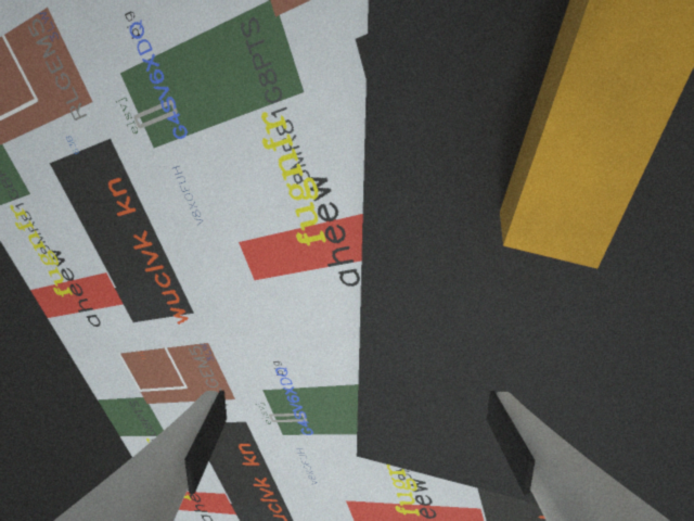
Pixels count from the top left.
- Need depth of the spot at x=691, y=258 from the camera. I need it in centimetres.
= 21.8
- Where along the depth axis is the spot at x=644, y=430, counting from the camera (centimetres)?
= 26.5
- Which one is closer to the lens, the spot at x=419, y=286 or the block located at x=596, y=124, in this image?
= block located at x=596, y=124
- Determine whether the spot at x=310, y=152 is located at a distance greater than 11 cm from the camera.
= Yep
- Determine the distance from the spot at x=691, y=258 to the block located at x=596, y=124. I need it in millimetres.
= 114
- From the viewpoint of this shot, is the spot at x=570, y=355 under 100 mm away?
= Nope
